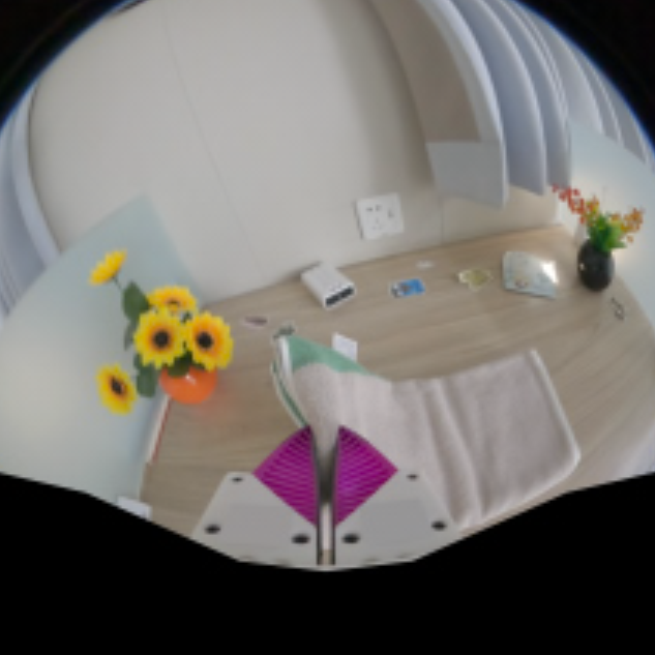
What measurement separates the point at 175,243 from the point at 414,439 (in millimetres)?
586

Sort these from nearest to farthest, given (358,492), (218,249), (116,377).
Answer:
(358,492) → (116,377) → (218,249)

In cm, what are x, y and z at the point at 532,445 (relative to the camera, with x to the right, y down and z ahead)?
(22.3, 12.9, 20.8)

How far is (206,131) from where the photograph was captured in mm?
365

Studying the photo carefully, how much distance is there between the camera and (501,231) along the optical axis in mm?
530

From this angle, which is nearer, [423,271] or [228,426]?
[228,426]

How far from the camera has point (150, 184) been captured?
0.41m

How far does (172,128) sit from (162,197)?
0.502ft

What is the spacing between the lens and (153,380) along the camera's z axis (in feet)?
1.08

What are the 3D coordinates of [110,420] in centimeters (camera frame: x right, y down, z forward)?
(-31.9, 13.8, 28.1)

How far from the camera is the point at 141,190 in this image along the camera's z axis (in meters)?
0.42

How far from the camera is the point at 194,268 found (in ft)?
1.85

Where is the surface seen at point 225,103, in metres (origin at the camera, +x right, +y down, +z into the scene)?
(-0.184, -0.402, 0.331)

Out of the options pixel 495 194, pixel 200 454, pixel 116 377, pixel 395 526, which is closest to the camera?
pixel 395 526

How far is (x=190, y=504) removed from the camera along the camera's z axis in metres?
0.28

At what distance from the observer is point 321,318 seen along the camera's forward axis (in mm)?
483

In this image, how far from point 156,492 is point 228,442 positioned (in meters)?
0.16

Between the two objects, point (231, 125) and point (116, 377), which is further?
point (231, 125)

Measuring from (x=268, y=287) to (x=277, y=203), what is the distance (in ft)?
0.65

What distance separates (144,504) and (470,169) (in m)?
0.72

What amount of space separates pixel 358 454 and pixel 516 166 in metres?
0.54

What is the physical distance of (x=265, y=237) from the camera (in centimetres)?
53.2

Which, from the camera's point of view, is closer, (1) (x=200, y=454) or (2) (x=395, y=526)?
(2) (x=395, y=526)
